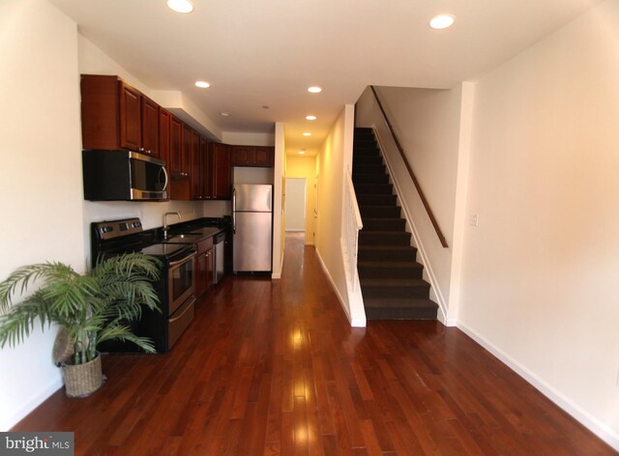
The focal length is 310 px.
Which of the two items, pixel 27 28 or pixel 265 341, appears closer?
pixel 27 28

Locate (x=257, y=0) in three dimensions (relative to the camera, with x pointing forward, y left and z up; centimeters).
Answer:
(190, 32, 139)

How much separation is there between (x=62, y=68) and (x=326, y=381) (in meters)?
2.91

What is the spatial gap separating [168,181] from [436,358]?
10.7 ft

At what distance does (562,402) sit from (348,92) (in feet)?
10.9

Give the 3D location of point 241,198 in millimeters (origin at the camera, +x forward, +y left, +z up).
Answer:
(5367, 1177, 509)

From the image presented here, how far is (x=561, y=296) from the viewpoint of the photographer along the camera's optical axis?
2.15 metres

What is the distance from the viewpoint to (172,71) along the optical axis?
3018mm

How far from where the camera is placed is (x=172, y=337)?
279 centimetres

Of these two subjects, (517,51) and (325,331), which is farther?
(325,331)

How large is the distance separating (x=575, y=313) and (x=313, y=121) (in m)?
4.03

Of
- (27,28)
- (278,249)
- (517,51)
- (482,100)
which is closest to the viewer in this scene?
(27,28)

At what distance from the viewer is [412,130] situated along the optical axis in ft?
14.4

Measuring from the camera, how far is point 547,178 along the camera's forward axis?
7.47 feet

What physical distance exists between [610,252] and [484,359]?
1372 millimetres

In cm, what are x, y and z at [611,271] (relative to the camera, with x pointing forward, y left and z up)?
(183, -178, -26)

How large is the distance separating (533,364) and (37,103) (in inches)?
153

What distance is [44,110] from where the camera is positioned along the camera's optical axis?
199 cm

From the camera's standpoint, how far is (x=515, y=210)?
8.50 feet

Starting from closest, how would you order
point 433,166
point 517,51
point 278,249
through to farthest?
1. point 517,51
2. point 433,166
3. point 278,249

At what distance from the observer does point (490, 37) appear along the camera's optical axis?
2.28 metres

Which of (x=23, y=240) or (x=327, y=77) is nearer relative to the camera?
(x=23, y=240)

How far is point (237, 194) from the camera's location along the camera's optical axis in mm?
5348
